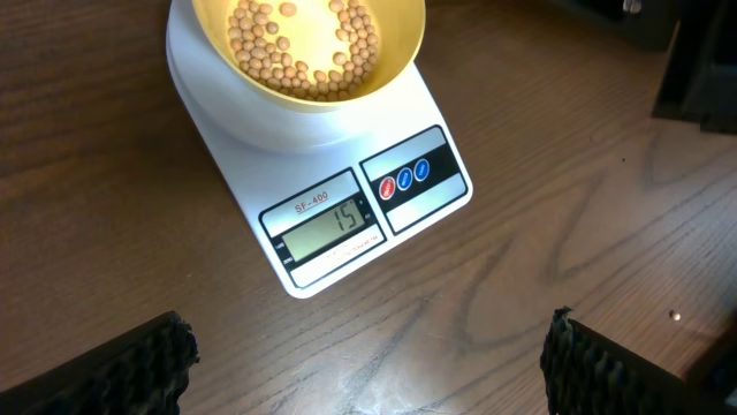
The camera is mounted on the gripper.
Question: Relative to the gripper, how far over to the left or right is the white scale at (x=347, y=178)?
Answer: 1.6 cm left.

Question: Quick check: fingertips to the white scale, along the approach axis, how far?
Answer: 15.7 cm.

